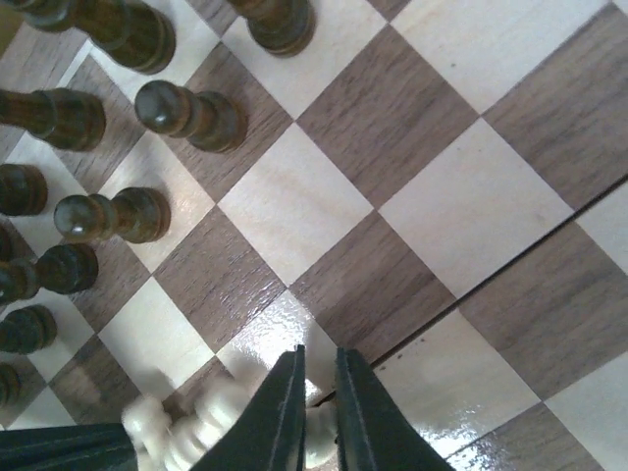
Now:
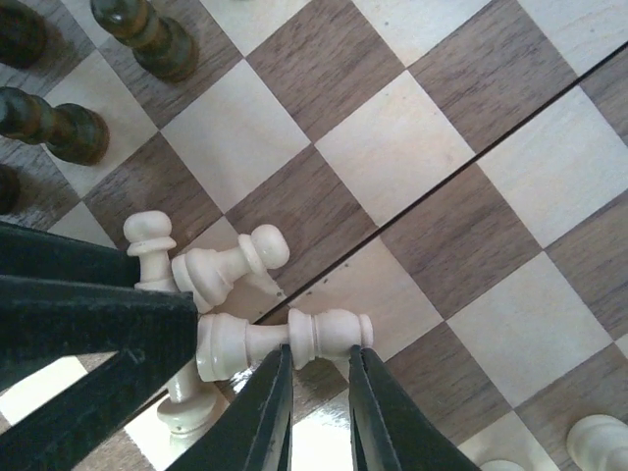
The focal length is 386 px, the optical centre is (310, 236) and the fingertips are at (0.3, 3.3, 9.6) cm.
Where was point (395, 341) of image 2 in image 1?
[482, 422]
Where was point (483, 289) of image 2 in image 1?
[590, 368]
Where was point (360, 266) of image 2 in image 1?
[438, 341]
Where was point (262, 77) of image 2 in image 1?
[315, 140]
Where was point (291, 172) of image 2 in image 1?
[355, 241]
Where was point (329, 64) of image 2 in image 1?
[388, 119]
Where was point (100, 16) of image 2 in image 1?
[144, 120]
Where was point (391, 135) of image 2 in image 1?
[466, 195]
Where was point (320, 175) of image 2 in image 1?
[387, 243]
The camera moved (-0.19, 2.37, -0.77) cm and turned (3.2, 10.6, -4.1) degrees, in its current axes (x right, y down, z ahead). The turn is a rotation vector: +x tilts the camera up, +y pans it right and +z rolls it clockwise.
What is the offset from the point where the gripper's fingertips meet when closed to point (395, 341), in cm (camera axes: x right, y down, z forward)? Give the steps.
Same point in image 1: (482, 422)
Lens distortion: small
With the camera's turn undone = (482, 422) rotated by (-3.2, -10.6, 4.1) degrees = (392, 446)
Shift in y = 446 - 341 = 105 px
Pixels from centre = 446 - 236 = 210 px
Depth = (focal length * move down - pixels from centre * move ahead) / shift = (386 * 2.37 - 210 * (-0.77)) / 105 = (914.82 - (-161.7)) / 105 = 1076.52 / 105 = 10.3 cm
Right of the camera = (x - centre x) * depth / focal length = (395 - 310) * 10.3 / 386 = 2.3 cm
Down from the camera = (y - centre y) * depth / focal length = (341 - 236) * 10.3 / 386 = 2.8 cm
From the fingertips = (right, down, depth) - fingertips = (2.3, 2.8, 10.3) - (0.3, 3.3, 9.6) = (2.0, -0.5, 0.7) cm
Is that point where the fingertips would close? maybe
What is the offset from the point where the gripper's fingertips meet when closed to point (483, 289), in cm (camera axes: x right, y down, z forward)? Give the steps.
Same point in image 1: (590, 368)
Lens distortion: small
With the camera's turn undone = (590, 368) rotated by (-3.2, -10.6, 4.1) degrees = (488, 393)
Shift in y = 393 - 289 = 104 px
Pixels from centre = 393 - 236 = 157 px
Depth = (focal length * move down - pixels from centre * move ahead) / shift = (386 * 2.37 - 157 * (-0.77)) / 104 = (914.82 - (-120.89)) / 104 = 1035.71 / 104 = 10.0 cm
Right of the camera = (x - centre x) * depth / focal length = (483 - 310) * 10.0 / 386 = 4.5 cm
Down from the camera = (y - centre y) * depth / focal length = (289 - 236) * 10.0 / 386 = 1.4 cm
From the fingertips = (right, down, depth) - fingertips = (4.5, 1.4, 10.0) - (0.3, 3.3, 9.6) = (4.2, -1.9, 0.4) cm
Is that point where the fingertips would close? maybe
